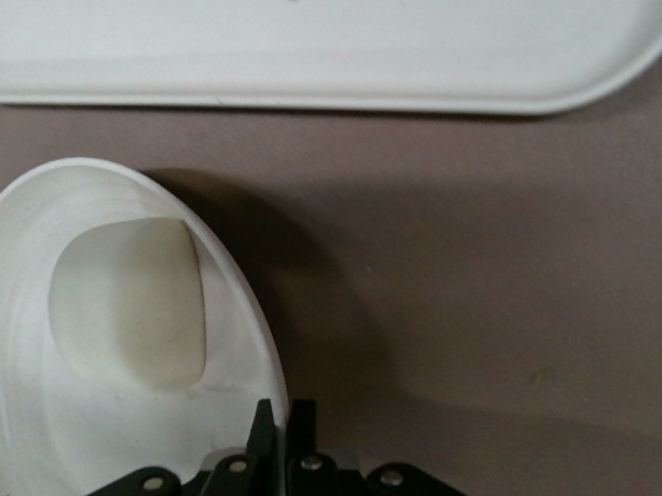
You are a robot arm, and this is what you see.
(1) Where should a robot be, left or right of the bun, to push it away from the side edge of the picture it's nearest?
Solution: left
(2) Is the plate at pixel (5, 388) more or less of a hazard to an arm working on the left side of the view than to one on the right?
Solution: more
